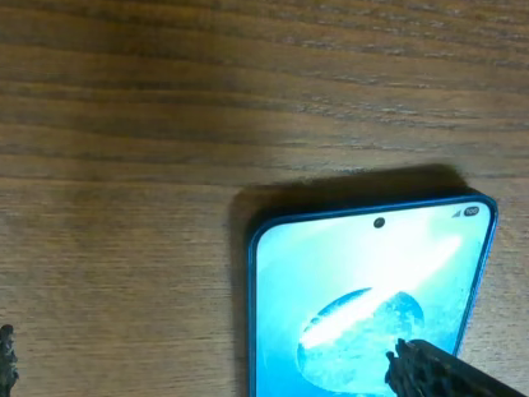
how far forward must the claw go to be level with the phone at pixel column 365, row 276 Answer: About 3.3 centimeters
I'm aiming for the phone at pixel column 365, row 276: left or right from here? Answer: Right
